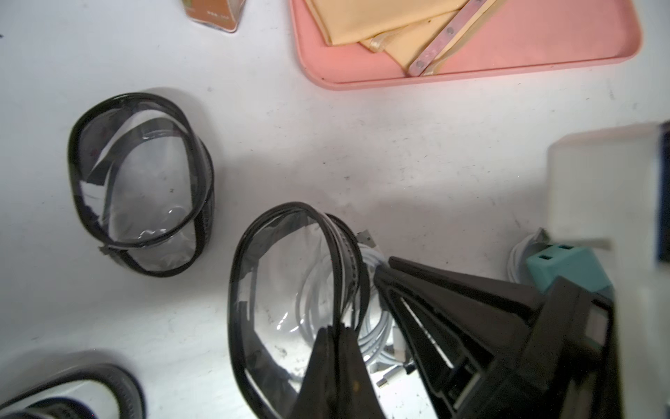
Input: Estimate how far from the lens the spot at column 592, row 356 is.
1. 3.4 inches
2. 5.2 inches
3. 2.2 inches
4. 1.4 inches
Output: 1.
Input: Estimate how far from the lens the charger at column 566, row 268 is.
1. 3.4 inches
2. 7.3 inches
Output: 2.
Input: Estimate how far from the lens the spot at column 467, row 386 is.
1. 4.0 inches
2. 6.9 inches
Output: 1.
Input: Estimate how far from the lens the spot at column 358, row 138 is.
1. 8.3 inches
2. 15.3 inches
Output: 1.
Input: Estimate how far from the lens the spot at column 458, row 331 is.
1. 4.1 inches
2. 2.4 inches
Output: 1.
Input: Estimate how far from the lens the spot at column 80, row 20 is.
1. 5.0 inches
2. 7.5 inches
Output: 2.
